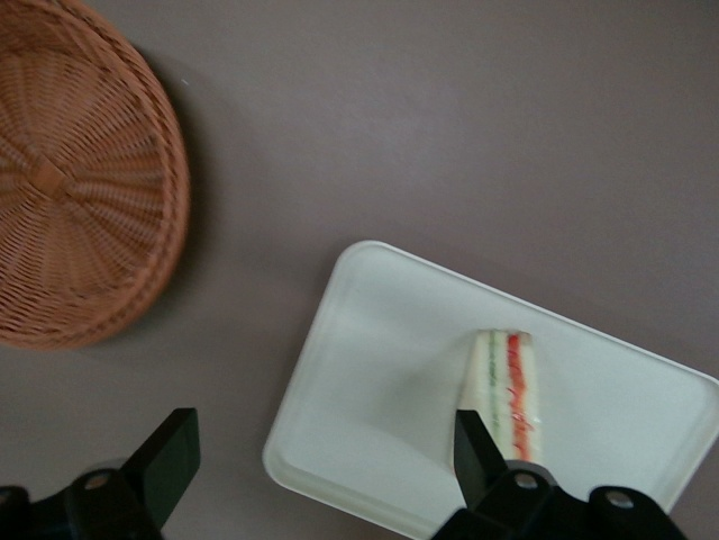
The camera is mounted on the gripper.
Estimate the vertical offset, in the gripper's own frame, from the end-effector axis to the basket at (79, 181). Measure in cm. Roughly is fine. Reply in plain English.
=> That's 10 cm up, gripper frame.
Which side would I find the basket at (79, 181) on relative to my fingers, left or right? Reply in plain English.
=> Left, no doubt.
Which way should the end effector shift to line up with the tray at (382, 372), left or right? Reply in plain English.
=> Going by the photo, right.
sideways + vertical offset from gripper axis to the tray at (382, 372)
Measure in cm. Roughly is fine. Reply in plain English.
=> The in-plane displacement from the gripper axis to the tray at (382, 372) amounts to 3 cm to the right and 8 cm down.
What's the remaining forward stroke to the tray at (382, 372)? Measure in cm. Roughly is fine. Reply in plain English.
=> 24 cm ahead.
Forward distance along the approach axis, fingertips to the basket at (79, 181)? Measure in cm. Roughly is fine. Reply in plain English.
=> Still 24 cm.
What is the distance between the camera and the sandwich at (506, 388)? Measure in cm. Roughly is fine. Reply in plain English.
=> Maybe 37 cm.
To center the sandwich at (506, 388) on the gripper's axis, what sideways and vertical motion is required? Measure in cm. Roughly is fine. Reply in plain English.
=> Shift 13 cm to the right and 8 cm down.
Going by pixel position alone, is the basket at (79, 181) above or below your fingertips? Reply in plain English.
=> In the photo, the basket at (79, 181) is above the fingertips.
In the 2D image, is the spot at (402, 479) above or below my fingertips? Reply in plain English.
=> In the 2D image, the spot at (402, 479) is below the fingertips.
